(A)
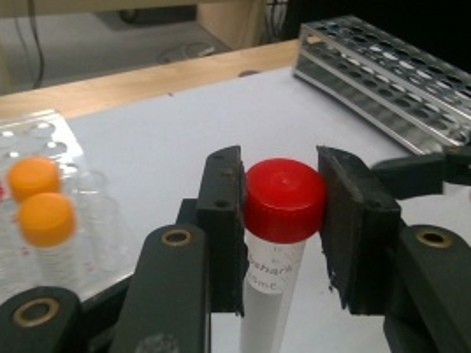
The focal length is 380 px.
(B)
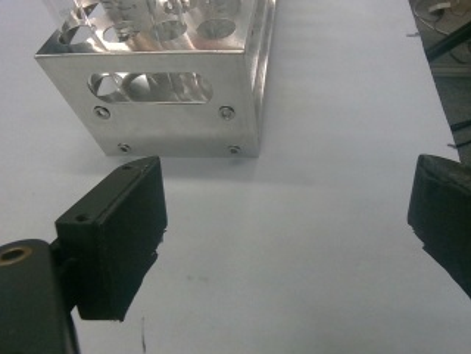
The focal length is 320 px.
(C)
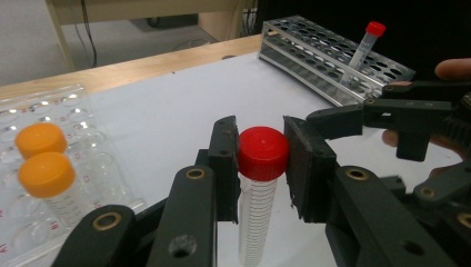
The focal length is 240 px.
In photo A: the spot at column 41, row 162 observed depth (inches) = 7
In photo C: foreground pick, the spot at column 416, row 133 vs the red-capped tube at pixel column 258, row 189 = red-capped tube at pixel column 258, row 189
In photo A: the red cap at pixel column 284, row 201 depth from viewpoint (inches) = 4
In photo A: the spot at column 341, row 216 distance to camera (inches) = 3
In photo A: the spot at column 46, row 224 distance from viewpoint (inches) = 6
